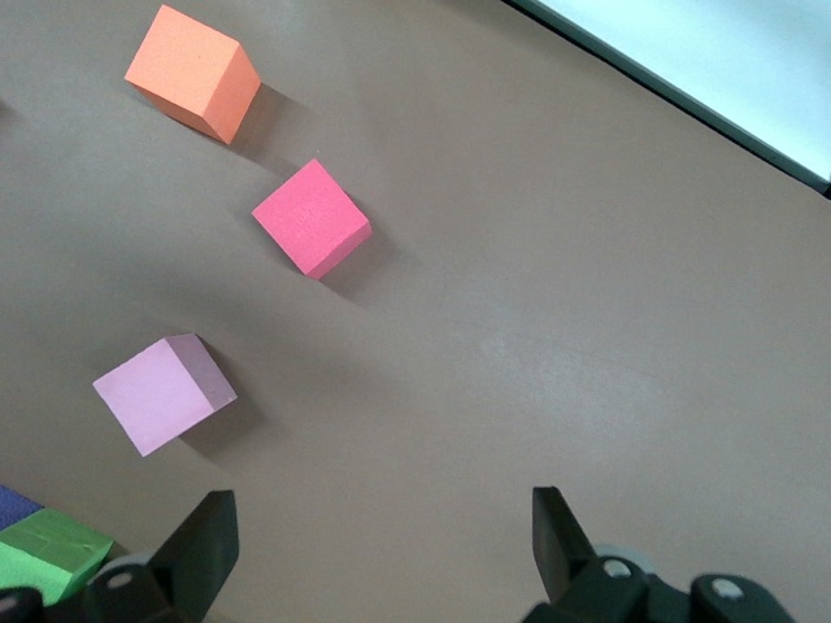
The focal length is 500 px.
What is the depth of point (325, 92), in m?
0.416
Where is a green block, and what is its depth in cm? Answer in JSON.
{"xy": [49, 552], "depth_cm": 36.6}
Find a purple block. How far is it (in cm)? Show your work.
Location: (172, 386)
Edges: (141, 353), (188, 427)
Size in pixels = sqrt((188 - 141)^2 + (427 - 353)^2) = 88 px
True size: about 6.2 cm
Depth = focal length * true size / size in pixels = 500 * 6.2 / 88 = 35.2 cm
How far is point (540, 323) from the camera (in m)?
0.427
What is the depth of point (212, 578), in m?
0.130
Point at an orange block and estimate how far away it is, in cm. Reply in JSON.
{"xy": [191, 70], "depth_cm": 34.8}
